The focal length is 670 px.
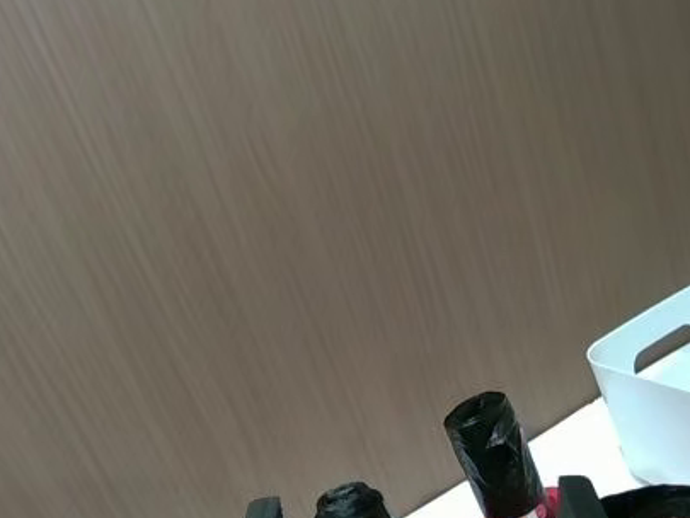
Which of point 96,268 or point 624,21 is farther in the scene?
point 624,21

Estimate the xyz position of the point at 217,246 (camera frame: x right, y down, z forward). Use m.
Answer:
(-0.097, -0.009, 0.522)

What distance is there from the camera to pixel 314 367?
1.834ft

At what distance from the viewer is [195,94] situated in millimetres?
506

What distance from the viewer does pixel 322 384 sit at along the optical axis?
563 millimetres

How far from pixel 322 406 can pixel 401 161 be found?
0.714 feet

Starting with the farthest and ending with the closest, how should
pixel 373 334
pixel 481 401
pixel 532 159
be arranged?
pixel 532 159 > pixel 373 334 > pixel 481 401

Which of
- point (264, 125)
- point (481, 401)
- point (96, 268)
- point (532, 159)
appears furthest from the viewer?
point (532, 159)

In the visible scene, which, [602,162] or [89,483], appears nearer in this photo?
[89,483]

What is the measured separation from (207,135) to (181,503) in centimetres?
28.5

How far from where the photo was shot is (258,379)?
1.777ft

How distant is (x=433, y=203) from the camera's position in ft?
1.922

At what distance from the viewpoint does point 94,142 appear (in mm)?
485

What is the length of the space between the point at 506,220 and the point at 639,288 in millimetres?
186

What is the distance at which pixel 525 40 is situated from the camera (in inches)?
23.80

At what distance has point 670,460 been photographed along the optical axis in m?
0.479

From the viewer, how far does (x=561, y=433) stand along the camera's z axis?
2.093 ft

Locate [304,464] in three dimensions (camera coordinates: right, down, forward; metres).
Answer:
(-0.034, 0.174, 0.563)

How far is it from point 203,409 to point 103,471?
8.4 centimetres

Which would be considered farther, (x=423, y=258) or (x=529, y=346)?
(x=529, y=346)

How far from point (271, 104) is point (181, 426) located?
0.846ft

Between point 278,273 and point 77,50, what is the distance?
0.211m

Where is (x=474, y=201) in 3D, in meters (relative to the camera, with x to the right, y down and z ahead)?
(0.117, -0.051, 0.601)
